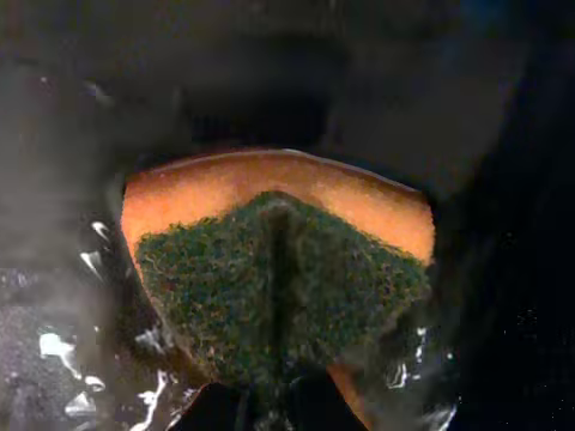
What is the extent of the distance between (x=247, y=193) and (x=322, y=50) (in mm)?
32

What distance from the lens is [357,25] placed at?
0.08 m

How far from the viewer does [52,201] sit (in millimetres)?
79

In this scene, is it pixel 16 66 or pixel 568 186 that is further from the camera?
pixel 568 186

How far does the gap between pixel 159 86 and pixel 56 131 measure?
0.02m

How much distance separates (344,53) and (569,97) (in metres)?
0.05

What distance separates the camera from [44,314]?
0.291 feet

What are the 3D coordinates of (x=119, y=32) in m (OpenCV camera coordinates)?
(-0.033, -0.036, 0.074)

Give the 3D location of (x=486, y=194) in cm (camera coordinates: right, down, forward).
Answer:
(4.7, -0.5, 9.4)

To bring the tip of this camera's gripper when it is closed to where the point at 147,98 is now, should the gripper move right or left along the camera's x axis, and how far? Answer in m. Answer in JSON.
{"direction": "left", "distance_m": 0.023}

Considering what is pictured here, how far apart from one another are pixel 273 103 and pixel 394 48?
0.090ft

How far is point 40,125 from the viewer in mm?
76

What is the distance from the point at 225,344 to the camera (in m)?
0.08

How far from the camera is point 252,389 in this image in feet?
0.26

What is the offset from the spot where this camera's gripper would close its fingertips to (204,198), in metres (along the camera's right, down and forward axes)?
(-0.012, -0.037, -0.016)

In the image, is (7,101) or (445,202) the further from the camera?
(445,202)

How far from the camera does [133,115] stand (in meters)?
0.08

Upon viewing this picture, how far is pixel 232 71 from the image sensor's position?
3.07 inches

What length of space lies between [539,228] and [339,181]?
5.5cm

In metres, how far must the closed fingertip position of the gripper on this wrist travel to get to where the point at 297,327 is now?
0.02

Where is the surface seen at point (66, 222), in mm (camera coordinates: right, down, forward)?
(-48, 1, 82)

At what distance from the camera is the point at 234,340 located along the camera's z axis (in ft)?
0.26

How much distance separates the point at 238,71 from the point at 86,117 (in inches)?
1.27
